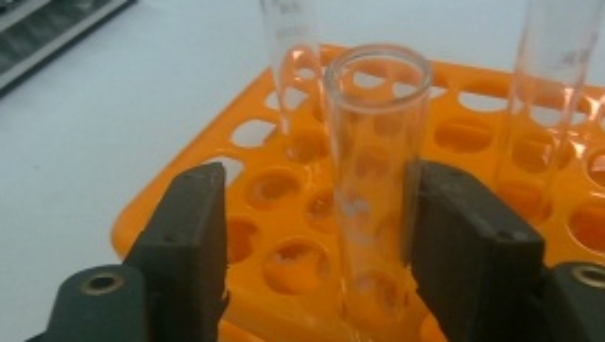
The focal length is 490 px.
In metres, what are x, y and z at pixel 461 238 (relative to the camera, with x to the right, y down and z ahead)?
(0.026, 0.011, 0.079)

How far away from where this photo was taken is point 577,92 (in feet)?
0.370

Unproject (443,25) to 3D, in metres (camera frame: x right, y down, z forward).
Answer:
(0.085, -0.088, 0.303)

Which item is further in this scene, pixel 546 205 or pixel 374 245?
pixel 546 205

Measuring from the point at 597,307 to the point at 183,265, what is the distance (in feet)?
0.193

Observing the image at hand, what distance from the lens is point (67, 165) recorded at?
259 millimetres

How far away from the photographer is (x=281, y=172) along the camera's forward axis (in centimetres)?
15.8

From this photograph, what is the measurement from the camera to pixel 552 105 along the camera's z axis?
4.52 inches

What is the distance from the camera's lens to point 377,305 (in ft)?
0.372

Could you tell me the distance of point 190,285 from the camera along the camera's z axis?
0.075 metres

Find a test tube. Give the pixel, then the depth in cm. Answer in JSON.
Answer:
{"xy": [290, 7], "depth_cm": 14.0}

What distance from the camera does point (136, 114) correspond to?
285 mm

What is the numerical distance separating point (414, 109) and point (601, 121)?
113 millimetres

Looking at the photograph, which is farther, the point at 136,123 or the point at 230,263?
the point at 136,123

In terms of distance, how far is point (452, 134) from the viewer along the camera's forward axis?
16.3cm

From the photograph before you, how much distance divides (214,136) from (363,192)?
4.15 inches

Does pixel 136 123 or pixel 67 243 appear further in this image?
pixel 136 123

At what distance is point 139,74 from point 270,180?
0.656 feet
